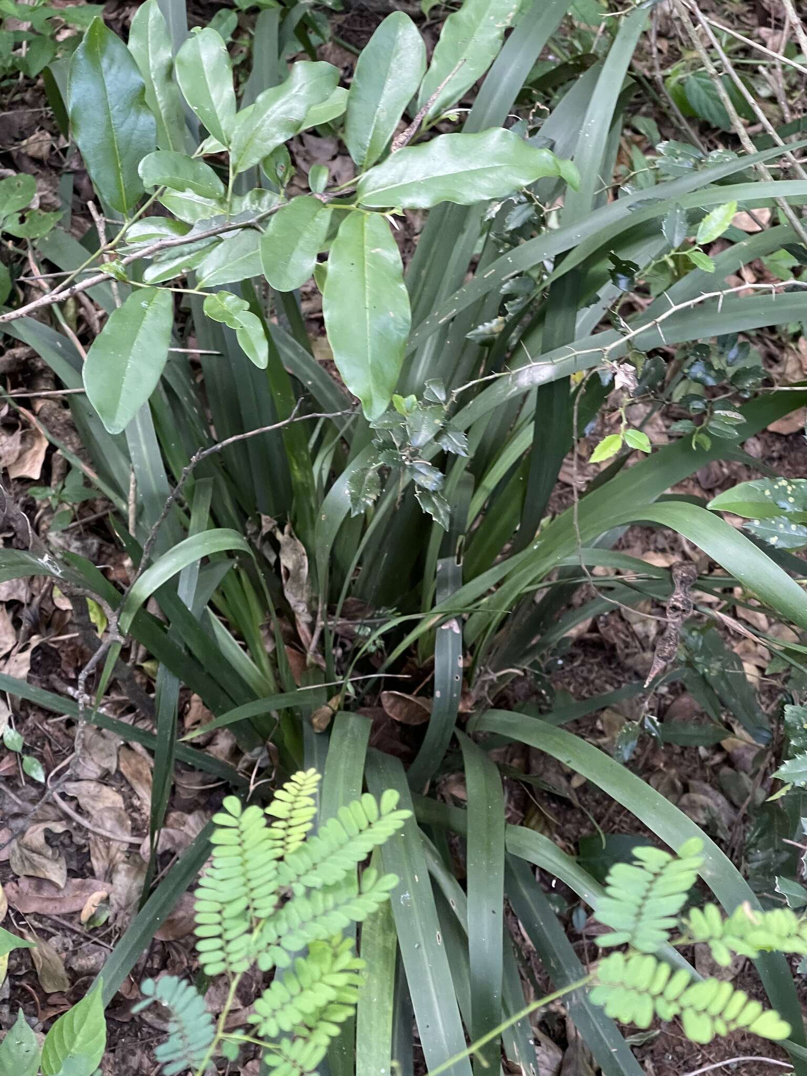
Estimate the camera's range to the glossy dark green leaf near (459, 170). (Unit: cm) Answer in a sentence. Answer: In camera coordinates, the glossy dark green leaf near (459, 170) has a depth of 42.5 cm.
I'm wondering how far the glossy dark green leaf near (459, 170) is from the curled dead leaf near (39, 855). (Unit: cm) Answer in a sentence. Answer: The estimated distance from the glossy dark green leaf near (459, 170) to the curled dead leaf near (39, 855) is 62.1 cm.
Judging by the image, how wide do you think the glossy dark green leaf near (459, 170) is? (Unit: cm) Answer in a sentence. Answer: To fit around the glossy dark green leaf near (459, 170), the fingers should spread 3.0 cm.
Teleop here, how wide is the dry brown leaf near (51, 895) so I can set the jaws? (Unit: cm) Answer in a sentence. Answer: A grasp on the dry brown leaf near (51, 895) requires a jaw opening of about 2.6 cm.
Give an estimate of the overall length of the glossy dark green leaf near (459, 170). (Unit: cm) Answer in a sentence. Answer: Based on the photo, the length of the glossy dark green leaf near (459, 170) is estimated at 9.1 cm.
